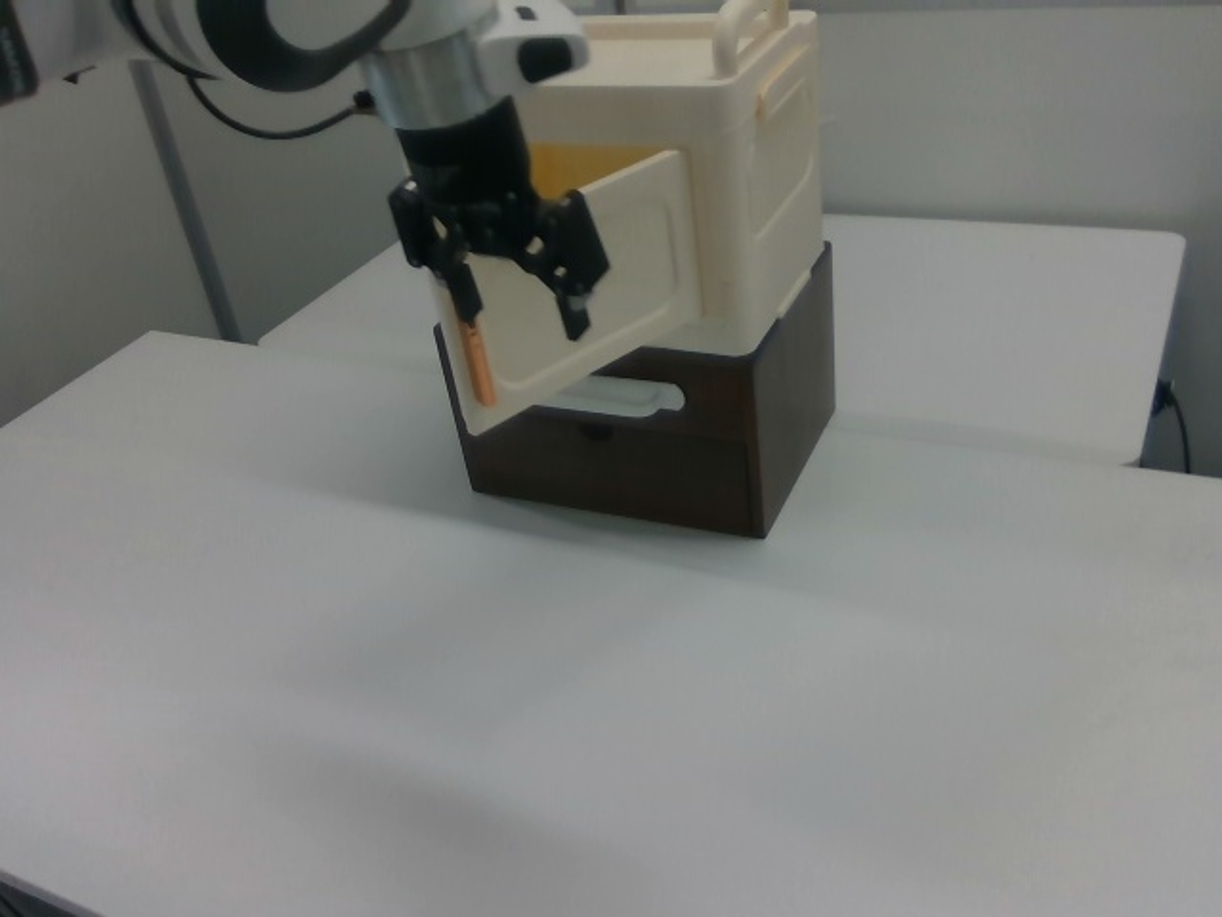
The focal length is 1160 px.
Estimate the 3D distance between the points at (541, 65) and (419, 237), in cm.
16.8
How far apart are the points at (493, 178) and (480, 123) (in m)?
0.033
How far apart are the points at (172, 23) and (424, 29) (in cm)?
12.9
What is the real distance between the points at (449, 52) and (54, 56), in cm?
20.5
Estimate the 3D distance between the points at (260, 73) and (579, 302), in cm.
25.7
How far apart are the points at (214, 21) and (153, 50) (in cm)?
9.5
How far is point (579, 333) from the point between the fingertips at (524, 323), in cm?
4.9
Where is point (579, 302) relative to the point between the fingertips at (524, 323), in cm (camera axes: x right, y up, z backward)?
4.0, 0.8, 4.8
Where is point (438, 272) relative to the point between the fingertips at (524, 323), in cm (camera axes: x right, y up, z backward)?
-5.8, 3.4, 1.2
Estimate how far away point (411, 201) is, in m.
0.770
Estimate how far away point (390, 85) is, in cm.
65.3
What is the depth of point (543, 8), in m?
0.690
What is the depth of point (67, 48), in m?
0.608
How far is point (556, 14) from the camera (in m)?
0.682
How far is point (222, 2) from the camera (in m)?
0.548
